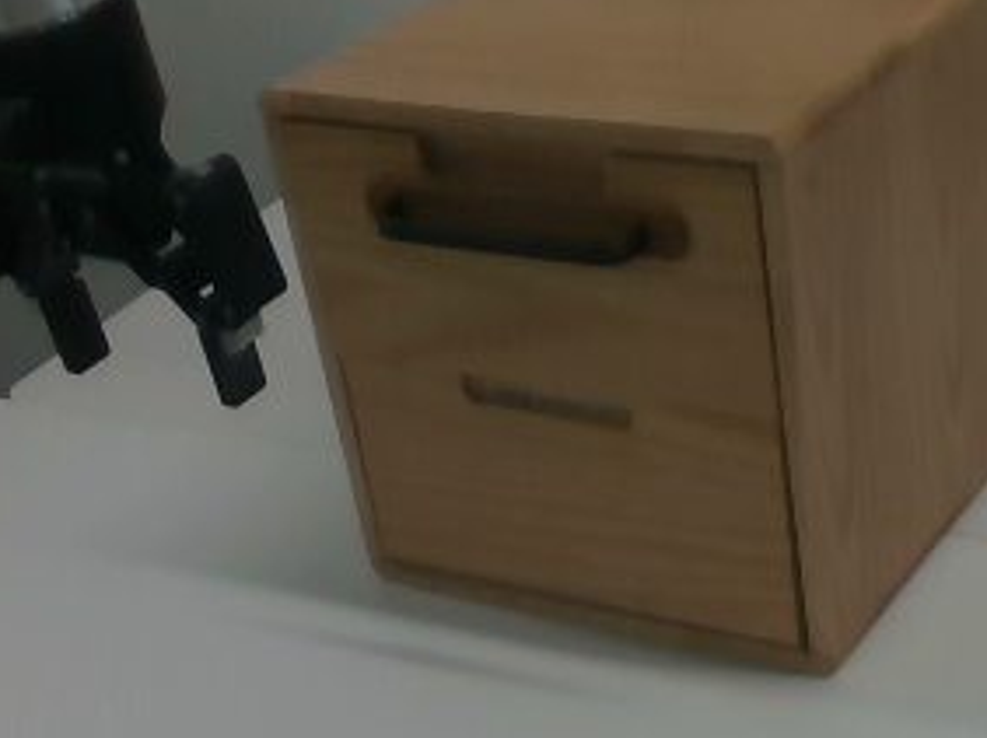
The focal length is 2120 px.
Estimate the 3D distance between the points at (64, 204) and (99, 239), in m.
0.026
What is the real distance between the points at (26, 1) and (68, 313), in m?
0.173
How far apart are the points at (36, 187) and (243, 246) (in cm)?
9.6
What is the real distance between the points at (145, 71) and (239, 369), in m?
0.120
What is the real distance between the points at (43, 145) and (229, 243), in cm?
7.6
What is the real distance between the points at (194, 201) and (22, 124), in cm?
6.8
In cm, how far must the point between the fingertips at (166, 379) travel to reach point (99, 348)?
4.5
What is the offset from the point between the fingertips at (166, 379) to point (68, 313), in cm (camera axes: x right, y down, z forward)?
-4.3, -2.9, 0.5
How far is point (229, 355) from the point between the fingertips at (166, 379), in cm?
5.8
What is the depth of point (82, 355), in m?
0.909
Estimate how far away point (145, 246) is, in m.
0.825
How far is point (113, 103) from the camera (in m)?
0.793
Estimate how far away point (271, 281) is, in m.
0.829
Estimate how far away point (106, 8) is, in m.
0.796
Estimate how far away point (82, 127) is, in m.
0.789
